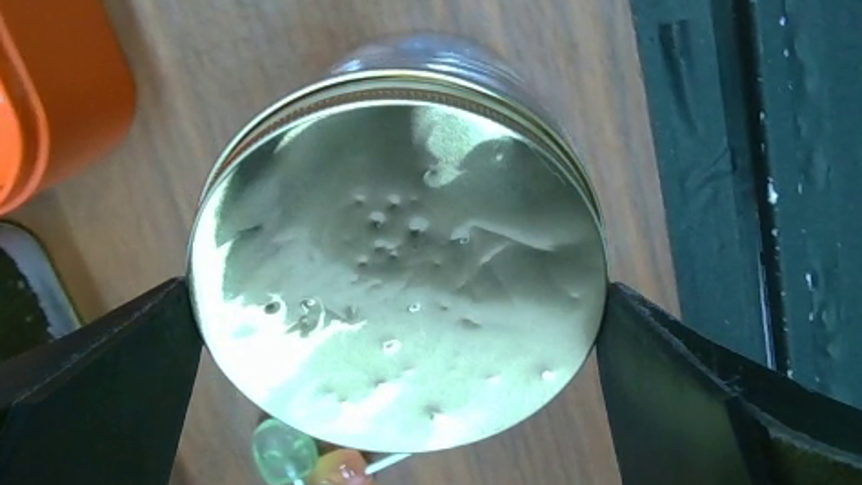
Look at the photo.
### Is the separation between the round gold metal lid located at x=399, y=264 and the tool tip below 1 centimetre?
nope

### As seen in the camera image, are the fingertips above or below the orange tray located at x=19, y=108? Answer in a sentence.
In the camera image, the fingertips are below the orange tray located at x=19, y=108.

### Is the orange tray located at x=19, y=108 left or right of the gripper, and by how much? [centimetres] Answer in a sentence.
The lateral offset of the orange tray located at x=19, y=108 from the gripper fingertips is 8.6 centimetres left.

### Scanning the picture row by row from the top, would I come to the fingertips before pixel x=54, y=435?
Yep.

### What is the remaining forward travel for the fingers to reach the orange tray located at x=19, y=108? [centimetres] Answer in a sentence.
Measured along the approach axis, the fingertips are short of the orange tray located at x=19, y=108 by 3.8 centimetres.

